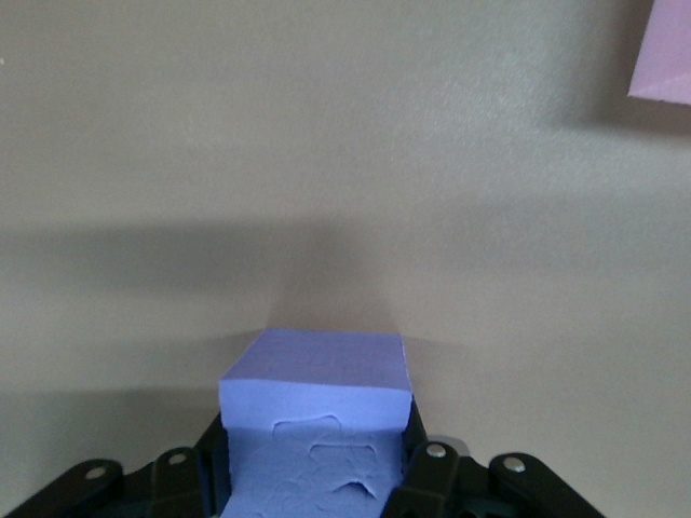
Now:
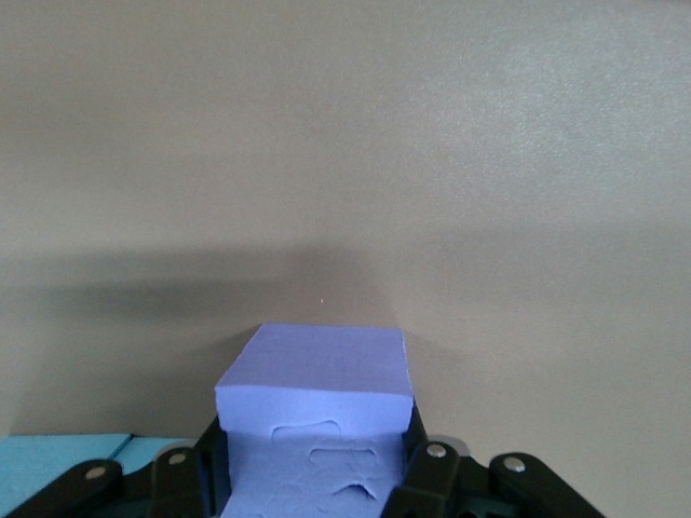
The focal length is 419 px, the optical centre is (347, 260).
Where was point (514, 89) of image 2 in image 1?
[486, 219]
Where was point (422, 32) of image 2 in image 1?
[398, 166]
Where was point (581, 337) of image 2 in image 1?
[549, 443]
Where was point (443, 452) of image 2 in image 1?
on the gripper
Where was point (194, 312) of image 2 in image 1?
[187, 417]
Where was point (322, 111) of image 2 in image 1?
[302, 239]
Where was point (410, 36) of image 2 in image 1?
[386, 169]
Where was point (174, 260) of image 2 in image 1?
[166, 371]
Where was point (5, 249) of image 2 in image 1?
[7, 359]
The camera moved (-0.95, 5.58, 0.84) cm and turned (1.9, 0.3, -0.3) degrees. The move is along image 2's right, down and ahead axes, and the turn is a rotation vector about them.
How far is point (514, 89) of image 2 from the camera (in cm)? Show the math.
Match in image 1: (486, 219)
Lens distortion: small
Corrected for the turn = (486, 219) rotated by (-1.9, -0.3, 0.3) degrees = (483, 234)
Shift in y = 234 − 89 = 145 px
Pixels from centre = 234 − 260 = -26 px
Depth = (focal length × move down − pixels from centre × move ahead) / shift = (419 × 5.58 − (-26) × 0.84) / 145 = (2338.02 − (-21.84)) / 145 = 2359.86 / 145 = 16.3 cm
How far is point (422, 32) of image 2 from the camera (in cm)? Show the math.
Match in image 1: (398, 166)
Lens distortion: small
Corrected for the turn = (398, 166) rotated by (-1.9, -0.3, 0.3) degrees = (396, 181)
Shift in y = 181 − 32 = 149 px
Pixels from centre = 181 − 260 = -79 px
Depth = (focal length × move down − pixels from centre × move ahead) / shift = (419 × 5.58 − (-79) × 0.84) / 149 = (2338.02 − (-66.36)) / 149 = 2404.38 / 149 = 16.1 cm
